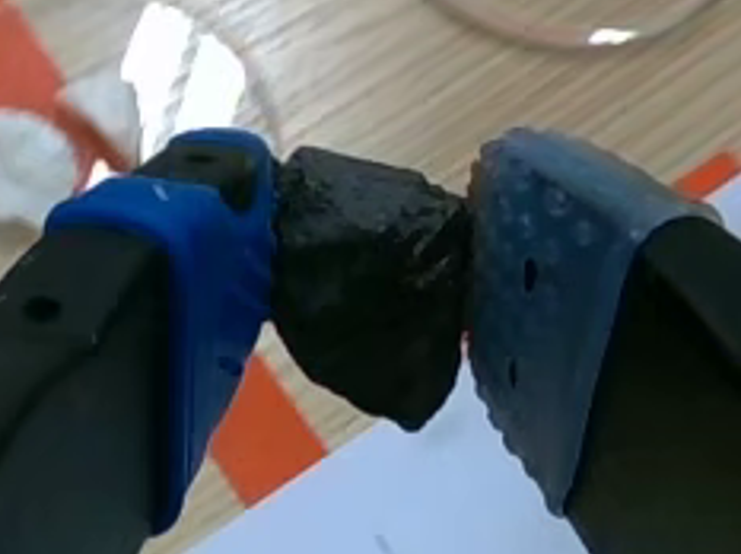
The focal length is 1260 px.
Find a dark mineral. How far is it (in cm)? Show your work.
Position in the image: (370, 240)
Edge pixels: (273, 279), (463, 298)
Apparent size = sqrt((463 - 273)^2 + (298 - 279)^2) = 191 px
True size: about 2.3 cm
Distance from the camera = focal length * true size / apparent size = 1260 * 2.3 / 191 = 15.2 cm
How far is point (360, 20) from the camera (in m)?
0.291
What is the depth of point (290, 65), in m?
0.285
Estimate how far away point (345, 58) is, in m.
0.287
